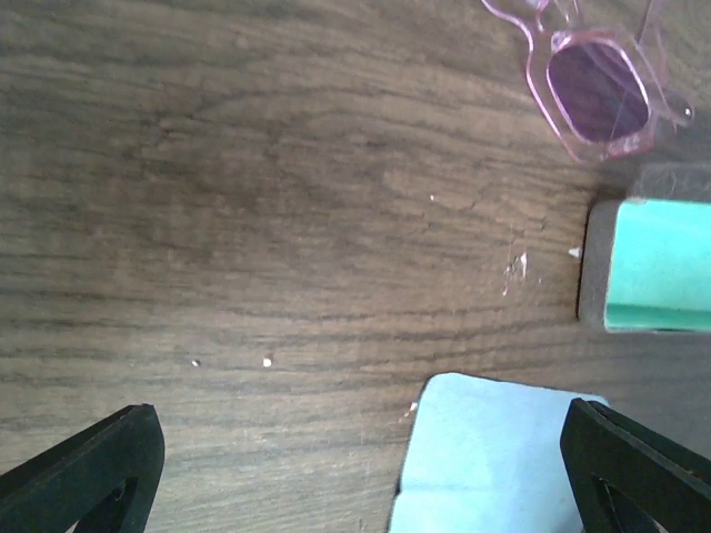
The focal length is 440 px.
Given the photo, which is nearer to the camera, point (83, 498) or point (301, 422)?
point (83, 498)

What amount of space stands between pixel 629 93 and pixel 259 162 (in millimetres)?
208

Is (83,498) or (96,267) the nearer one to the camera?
(83,498)

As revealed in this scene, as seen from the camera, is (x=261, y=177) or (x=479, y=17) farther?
(x=479, y=17)

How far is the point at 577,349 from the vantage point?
0.757ft

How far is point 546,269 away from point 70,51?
0.206 metres

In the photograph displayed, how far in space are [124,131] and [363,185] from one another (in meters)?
0.081

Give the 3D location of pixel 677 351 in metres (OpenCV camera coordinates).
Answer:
(0.203, 0.052, 0.275)

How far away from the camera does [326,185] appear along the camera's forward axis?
15.9 centimetres

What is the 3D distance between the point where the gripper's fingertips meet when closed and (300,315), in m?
0.070

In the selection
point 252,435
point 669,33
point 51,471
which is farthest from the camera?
point 669,33

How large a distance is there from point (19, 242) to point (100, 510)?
81mm

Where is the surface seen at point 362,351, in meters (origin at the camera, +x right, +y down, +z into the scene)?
(0.001, 0.032, 0.172)

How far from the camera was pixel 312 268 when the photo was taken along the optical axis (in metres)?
0.159

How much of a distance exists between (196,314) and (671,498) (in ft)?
0.422

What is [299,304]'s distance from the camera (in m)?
0.158

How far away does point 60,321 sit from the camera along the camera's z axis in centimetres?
12.6

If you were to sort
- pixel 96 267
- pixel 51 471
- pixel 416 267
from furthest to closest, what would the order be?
pixel 416 267 → pixel 96 267 → pixel 51 471

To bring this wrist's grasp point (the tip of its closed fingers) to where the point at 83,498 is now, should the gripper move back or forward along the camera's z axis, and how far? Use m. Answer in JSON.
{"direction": "back", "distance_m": 0.025}

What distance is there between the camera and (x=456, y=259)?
0.619 feet

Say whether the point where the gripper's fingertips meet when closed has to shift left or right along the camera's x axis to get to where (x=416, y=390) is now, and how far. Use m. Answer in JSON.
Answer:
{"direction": "right", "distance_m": 0.023}

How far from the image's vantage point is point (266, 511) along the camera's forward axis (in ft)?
0.523

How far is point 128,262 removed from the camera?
132mm

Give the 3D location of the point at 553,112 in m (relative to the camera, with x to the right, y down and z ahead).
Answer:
(0.093, -0.076, 0.208)

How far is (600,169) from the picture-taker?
0.227 metres

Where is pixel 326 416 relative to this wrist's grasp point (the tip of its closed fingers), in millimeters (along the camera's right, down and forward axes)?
(-14, 22, 72)

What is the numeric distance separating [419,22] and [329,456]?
0.175 meters
